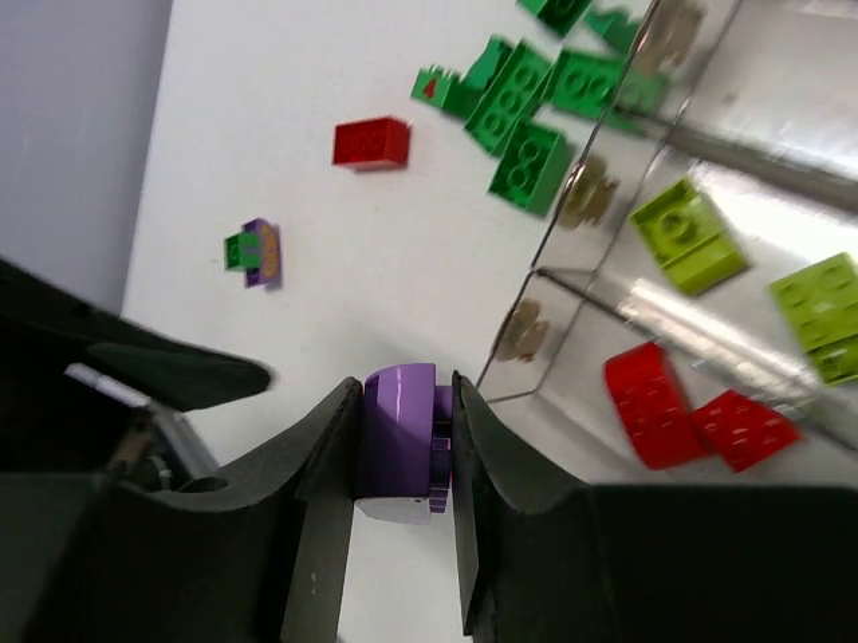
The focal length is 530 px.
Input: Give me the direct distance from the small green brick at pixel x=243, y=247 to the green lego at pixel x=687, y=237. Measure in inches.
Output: 14.8 in.
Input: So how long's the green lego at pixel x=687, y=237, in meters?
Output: 0.049 m.
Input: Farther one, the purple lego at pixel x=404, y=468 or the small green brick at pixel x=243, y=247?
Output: The small green brick.
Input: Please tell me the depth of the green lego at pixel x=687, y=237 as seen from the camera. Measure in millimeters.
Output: 248 mm.
